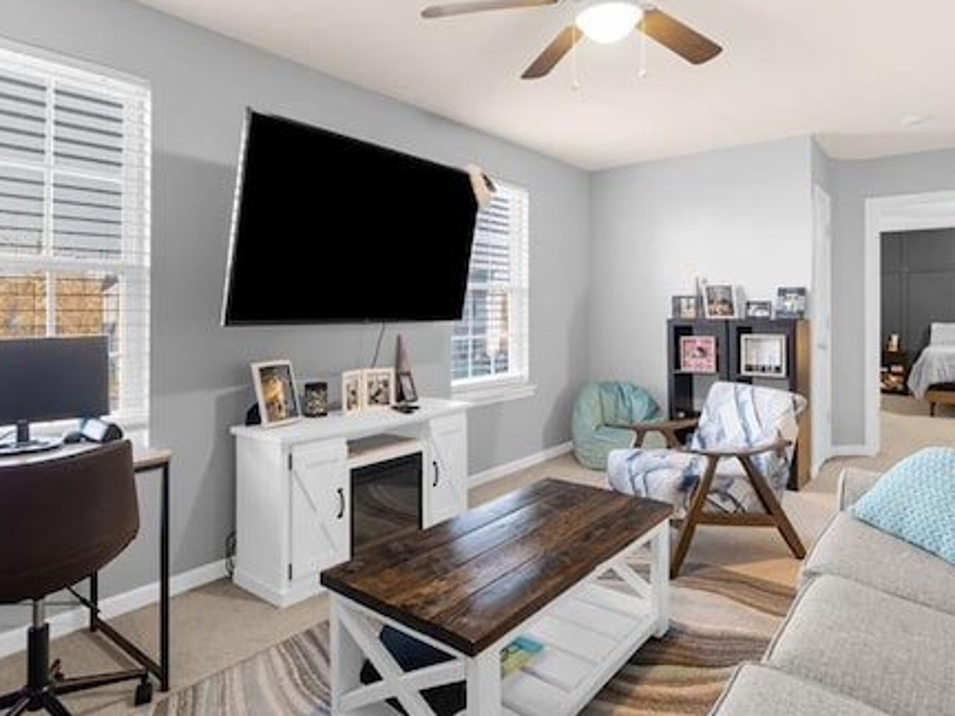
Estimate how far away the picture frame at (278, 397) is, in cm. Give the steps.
Edges: (269, 360), (281, 424)
Real span ≈ 30.1 cm
Apparent span = √((281 - 269)² + (424 - 360)²) = 65 px
Focal length ≈ 610 px
Distance from the camera = focal length · real span / apparent span = 610 · 30.1 / 65 = 282.5 cm
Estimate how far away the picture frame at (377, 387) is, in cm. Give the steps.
Edges: (379, 367), (379, 407)
Real span ≈ 21.5 cm
Apparent span = 407 - 367 = 40 px
Distance from the camera = focal length · real span / apparent span = 610 · 21.5 / 40 = 327.9 cm
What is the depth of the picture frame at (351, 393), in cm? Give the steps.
Edges: (352, 369), (352, 412)
Real span ≈ 21.9 cm
Apparent span = 412 - 369 = 43 px
Distance from the camera = focal length · real span / apparent span = 610 · 21.9 / 43 = 310.7 cm
